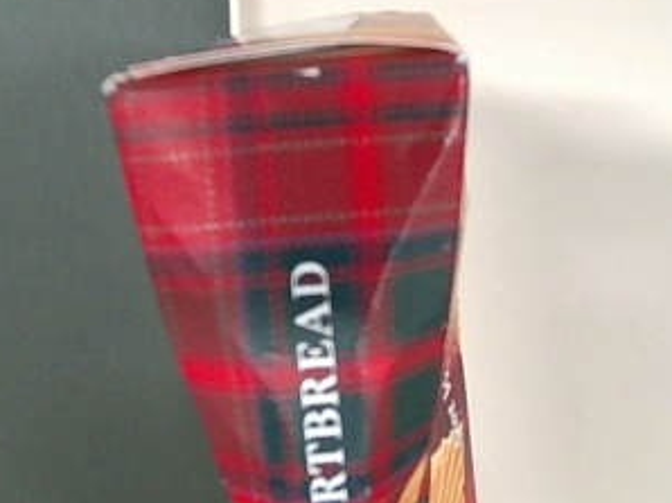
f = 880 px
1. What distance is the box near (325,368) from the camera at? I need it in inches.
Approx. 3.9 in.
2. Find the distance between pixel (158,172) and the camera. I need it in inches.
Approx. 3.8 in.
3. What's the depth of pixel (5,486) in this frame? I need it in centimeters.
Approx. 36.4 cm.
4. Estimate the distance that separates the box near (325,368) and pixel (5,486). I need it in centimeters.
Approx. 30.7 cm.
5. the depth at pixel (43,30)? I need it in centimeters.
Approx. 31.6 cm.
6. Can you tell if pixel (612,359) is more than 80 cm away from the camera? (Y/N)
N.
